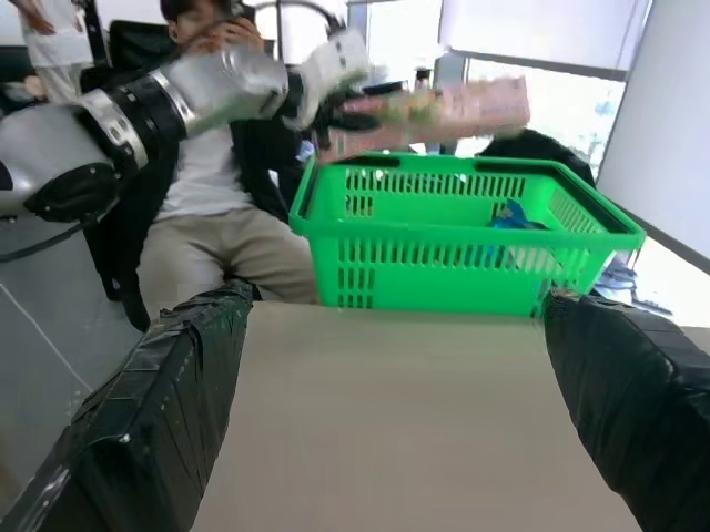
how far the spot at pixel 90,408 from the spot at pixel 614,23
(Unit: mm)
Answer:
1480mm
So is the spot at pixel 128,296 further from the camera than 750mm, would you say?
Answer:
Yes
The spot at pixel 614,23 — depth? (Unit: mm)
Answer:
1152mm
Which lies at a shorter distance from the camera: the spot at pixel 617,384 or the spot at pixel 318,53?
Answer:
The spot at pixel 617,384
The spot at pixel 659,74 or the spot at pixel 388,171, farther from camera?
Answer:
The spot at pixel 659,74
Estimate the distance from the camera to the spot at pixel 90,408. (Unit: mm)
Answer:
59mm
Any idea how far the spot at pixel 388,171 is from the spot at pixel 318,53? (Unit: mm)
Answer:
333mm
